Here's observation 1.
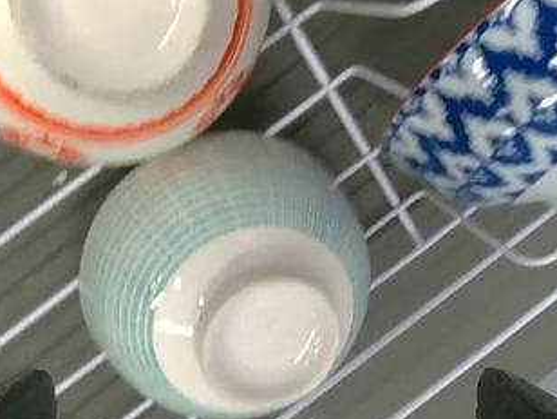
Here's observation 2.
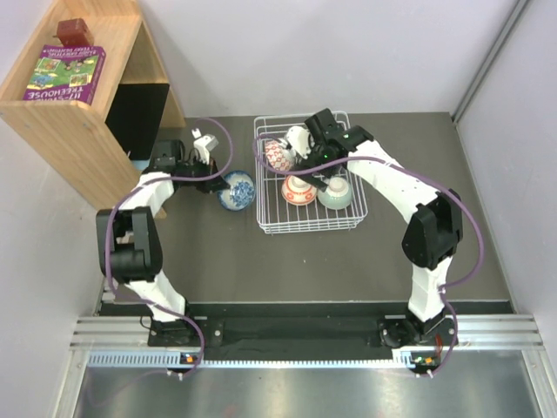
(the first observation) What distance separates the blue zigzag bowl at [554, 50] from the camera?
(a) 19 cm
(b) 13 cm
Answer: a
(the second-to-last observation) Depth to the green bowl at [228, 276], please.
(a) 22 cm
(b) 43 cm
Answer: a
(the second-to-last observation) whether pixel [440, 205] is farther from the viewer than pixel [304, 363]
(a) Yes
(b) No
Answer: a
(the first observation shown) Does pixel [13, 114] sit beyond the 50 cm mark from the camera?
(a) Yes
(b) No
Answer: b
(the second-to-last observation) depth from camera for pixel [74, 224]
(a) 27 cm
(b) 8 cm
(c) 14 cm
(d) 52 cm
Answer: a
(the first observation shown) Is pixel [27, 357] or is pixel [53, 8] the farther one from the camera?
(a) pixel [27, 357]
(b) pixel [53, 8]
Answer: a
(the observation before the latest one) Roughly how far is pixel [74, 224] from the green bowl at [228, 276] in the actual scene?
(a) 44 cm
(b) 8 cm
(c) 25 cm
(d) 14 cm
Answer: b
